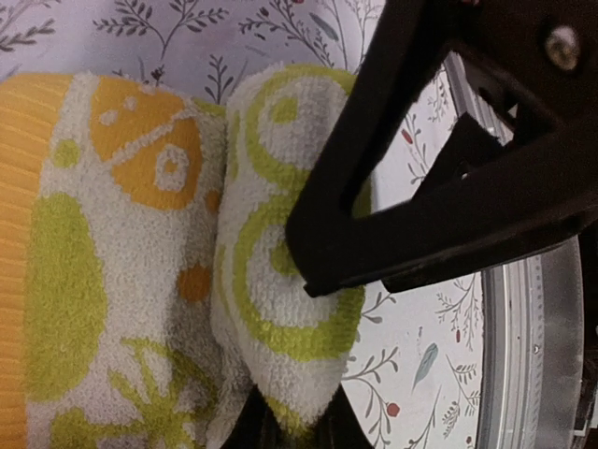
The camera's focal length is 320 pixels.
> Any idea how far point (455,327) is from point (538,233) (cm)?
10.5
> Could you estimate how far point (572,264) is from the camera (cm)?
43.5
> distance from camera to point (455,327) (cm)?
17.4
